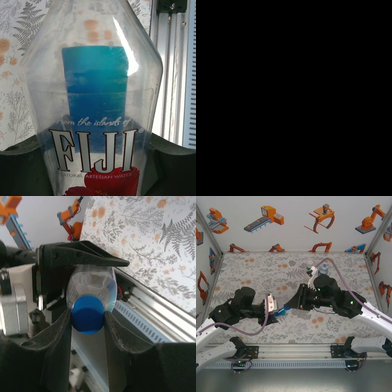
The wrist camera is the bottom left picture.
the small round blue plastic cap at x=87, y=311 grip opening (mm):
27
